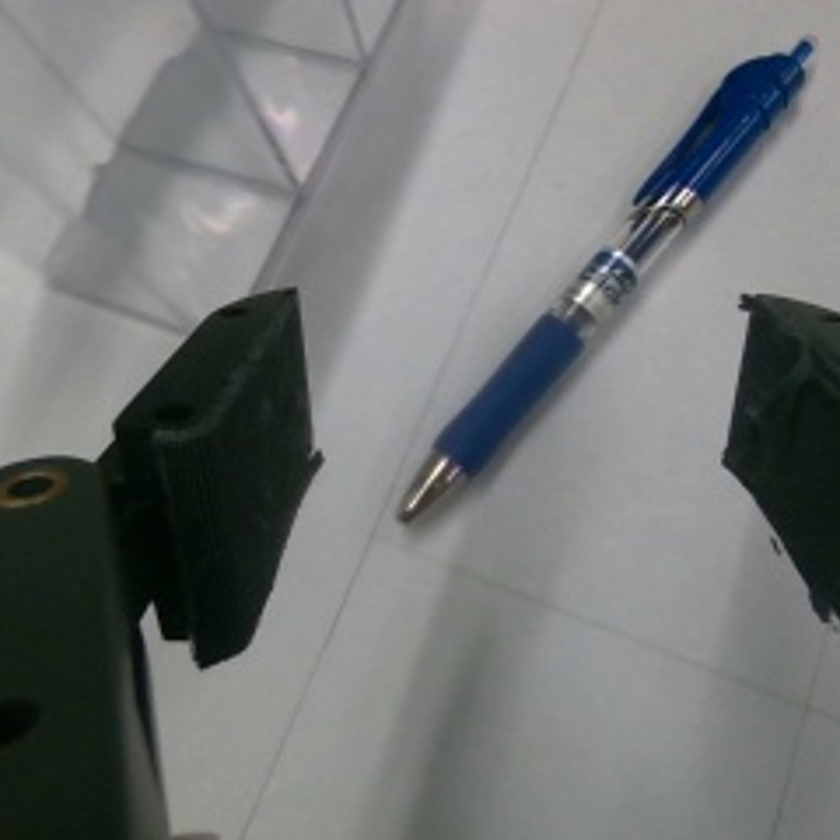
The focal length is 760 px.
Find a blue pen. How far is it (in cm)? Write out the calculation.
Position in the image: (754, 96)
Endpoints: (406, 519), (785, 56)
Size in the image = sqrt((785 - 406)^2 + (519 - 56)^2) = 598 px
Actual size ≈ 14.1 cm
Depth = focal length * actual size / size in the image = 760 * 14.1 / 598 = 17.9 cm
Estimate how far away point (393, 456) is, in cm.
16.9
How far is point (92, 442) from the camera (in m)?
0.178
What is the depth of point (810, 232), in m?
0.174
